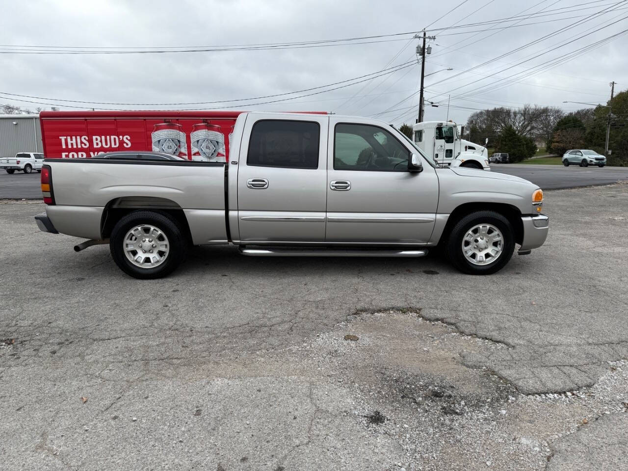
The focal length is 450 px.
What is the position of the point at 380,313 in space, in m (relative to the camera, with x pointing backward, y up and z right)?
(-4.32, -0.75, 0.64)

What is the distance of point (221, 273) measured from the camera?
5.61 metres

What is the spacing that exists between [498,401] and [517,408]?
0.12m

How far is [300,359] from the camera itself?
339cm

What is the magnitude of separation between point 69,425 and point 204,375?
0.86 metres

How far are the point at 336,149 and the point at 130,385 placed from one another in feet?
11.1

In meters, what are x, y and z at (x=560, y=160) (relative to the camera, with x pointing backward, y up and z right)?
(-63.44, 10.61, 34.72)

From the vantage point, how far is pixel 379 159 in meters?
5.34

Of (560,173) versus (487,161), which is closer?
(487,161)

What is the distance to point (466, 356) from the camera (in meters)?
3.48

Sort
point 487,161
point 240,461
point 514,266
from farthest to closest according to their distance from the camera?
point 487,161
point 514,266
point 240,461

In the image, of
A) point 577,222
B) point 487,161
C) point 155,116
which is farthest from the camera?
point 487,161

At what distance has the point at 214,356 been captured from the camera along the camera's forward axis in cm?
343

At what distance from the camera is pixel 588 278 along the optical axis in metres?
5.53

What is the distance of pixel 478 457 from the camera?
2.37 metres

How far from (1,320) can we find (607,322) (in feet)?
18.2

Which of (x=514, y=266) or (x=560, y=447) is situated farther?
(x=514, y=266)

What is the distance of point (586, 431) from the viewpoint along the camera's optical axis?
2588 millimetres

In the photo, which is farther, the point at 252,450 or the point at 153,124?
the point at 153,124

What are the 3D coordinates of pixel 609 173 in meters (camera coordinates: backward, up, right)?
(-27.83, 3.80, 18.26)

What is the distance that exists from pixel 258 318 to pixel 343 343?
0.92m

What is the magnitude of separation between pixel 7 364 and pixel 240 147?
3.07 meters

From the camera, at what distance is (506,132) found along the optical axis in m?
66.8
